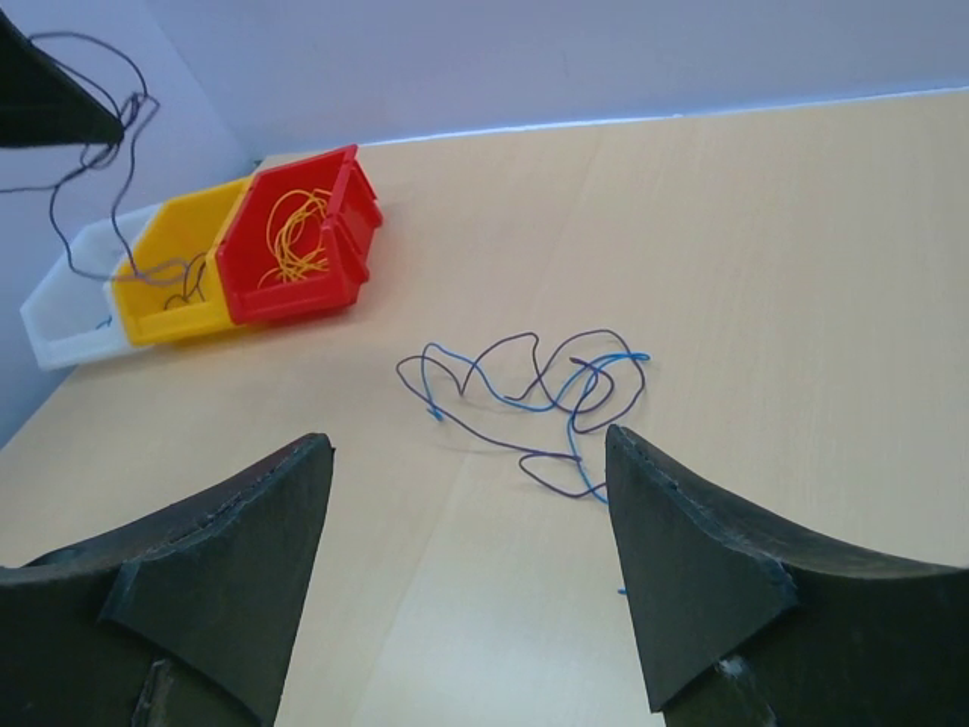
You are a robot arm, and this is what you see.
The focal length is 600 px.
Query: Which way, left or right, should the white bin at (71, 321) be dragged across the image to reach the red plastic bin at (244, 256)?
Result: right
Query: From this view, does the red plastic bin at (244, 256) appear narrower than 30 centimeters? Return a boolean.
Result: true
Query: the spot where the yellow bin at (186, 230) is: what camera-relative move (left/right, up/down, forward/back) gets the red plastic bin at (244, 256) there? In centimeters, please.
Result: 10.3 to the left, 4.6 up, 9.1 forward
